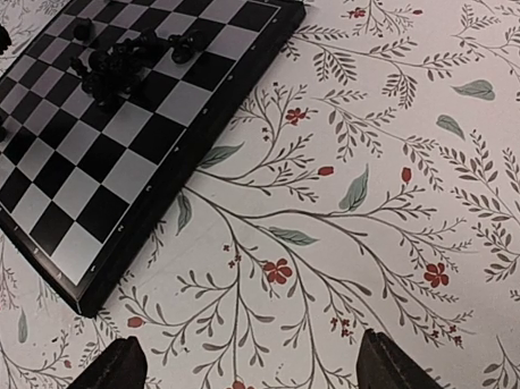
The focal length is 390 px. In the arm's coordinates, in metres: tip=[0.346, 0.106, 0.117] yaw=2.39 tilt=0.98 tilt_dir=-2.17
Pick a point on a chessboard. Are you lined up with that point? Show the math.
Chessboard: pixel (81, 180)
Going straight down, the gripper lands at: (297, 357)
Error right in the image ~ -0.143 m
Error up in the image ~ 0.118 m
Image right, in the arm's axes = (cos(yaw), sin(yaw)) = (cos(2.39), sin(2.39)) = (-0.731, 0.683)
Image up, in the arm's axes = (-sin(yaw), cos(yaw)) = (-0.683, -0.731)
Move = error right * image right + error up * image up = -0.143 * (-0.731, 0.683) + 0.118 * (-0.683, -0.731) = (0.024, -0.184) m
Target = tip + move = (0.346, 0.106) + (0.024, -0.184) = (0.370, -0.078) m
Distance to move = sqrt(0.024**2 + (-0.184)**2) = 0.186 m
Lined up (within 0.02 m)? 0.186 >= 0.02, so no
